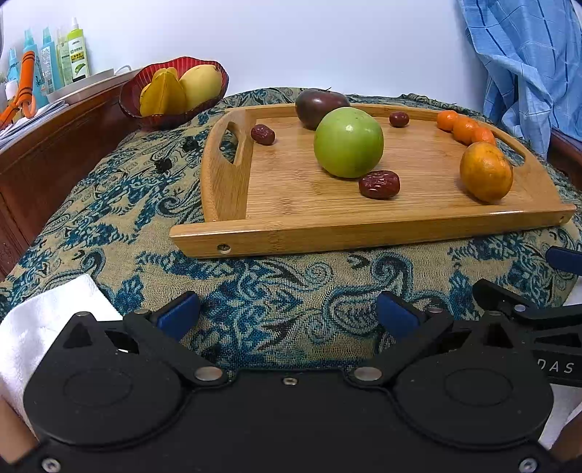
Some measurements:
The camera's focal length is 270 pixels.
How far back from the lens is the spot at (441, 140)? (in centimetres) Approximately 30.1 centimetres.
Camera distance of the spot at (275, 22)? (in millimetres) Maybe 533 millimetres.
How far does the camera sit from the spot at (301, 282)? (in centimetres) 16.1 centimetres from the camera.
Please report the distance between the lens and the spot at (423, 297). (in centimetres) That's 15.2 centimetres.
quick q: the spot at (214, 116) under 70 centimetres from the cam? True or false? True.
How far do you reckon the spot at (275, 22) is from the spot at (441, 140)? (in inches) Just about 20.4 inches.
